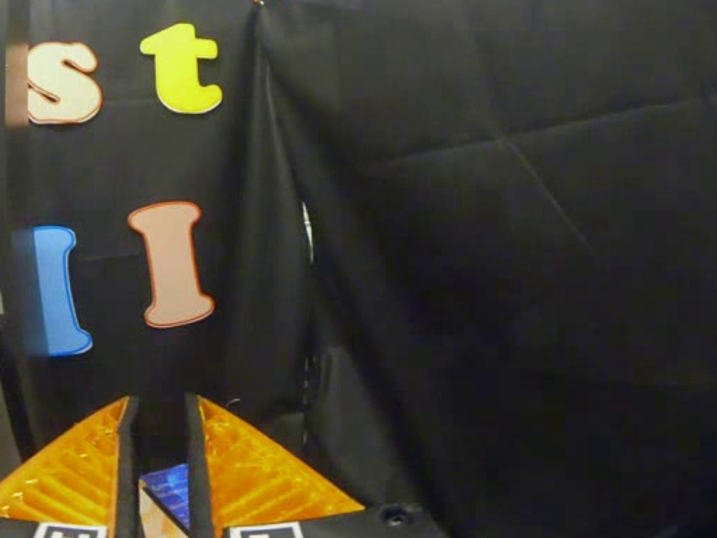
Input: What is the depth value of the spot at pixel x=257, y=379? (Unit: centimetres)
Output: 97.3 centimetres
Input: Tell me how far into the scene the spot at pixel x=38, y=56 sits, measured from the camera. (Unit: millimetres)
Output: 630 millimetres
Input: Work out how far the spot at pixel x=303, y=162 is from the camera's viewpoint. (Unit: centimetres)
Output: 92.1 centimetres
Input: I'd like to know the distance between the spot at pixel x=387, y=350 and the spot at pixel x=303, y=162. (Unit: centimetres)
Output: 45.7 centimetres
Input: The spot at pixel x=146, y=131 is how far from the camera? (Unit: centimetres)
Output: 81.6 centimetres
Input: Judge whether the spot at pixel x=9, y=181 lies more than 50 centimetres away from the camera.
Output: No
